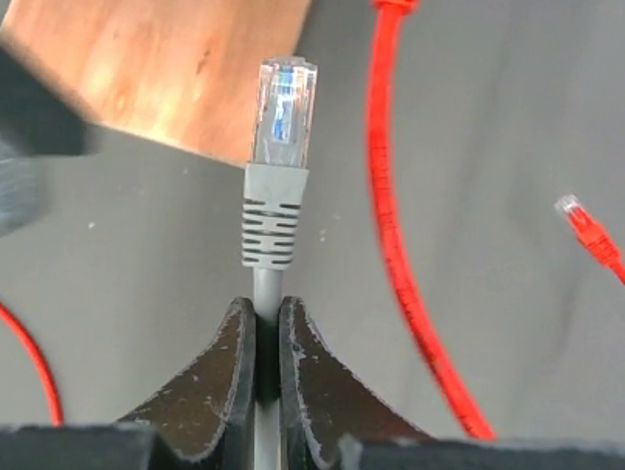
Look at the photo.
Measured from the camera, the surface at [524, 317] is 41.8 cm away.
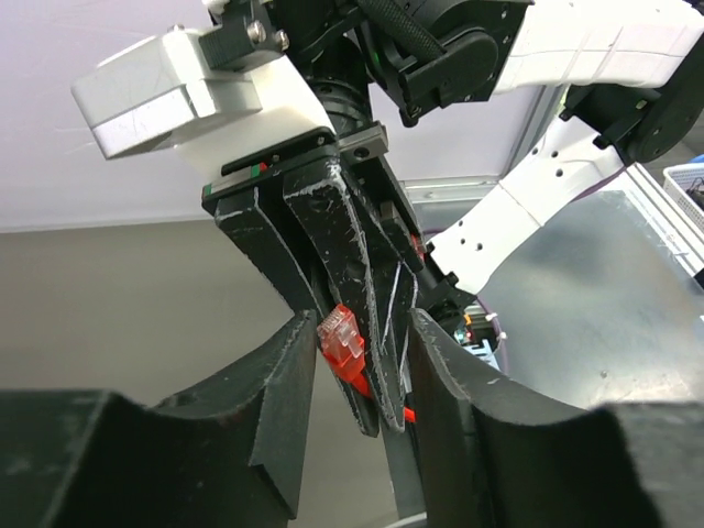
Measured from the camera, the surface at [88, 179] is 66.5 cm away.
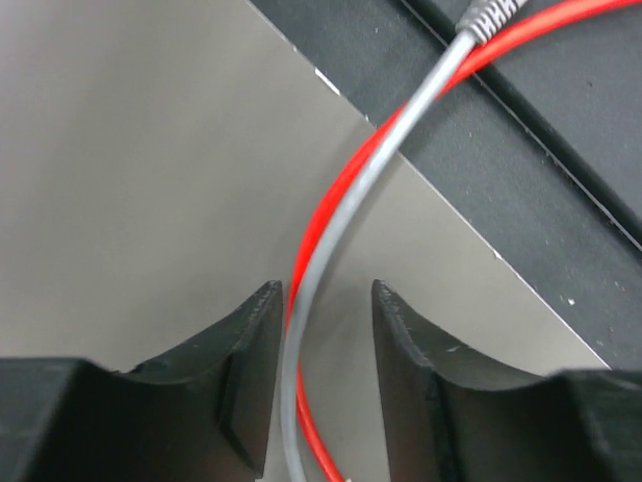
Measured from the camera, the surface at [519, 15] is 13.0 cm away.
